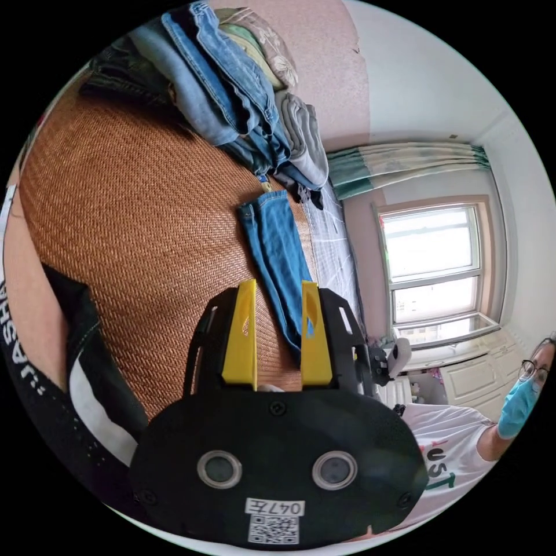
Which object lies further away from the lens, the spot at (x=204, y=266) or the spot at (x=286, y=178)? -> the spot at (x=286, y=178)
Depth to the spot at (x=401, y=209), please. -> 10.5 ft
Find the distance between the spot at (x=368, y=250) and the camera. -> 12.3 ft
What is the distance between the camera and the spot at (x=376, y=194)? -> 10.9 ft
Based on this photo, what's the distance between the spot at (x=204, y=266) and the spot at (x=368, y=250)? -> 13.9 ft
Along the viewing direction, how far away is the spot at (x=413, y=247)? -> 11.4 ft
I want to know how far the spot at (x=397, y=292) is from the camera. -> 12.8 ft
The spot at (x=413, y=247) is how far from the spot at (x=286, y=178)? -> 14.8 ft
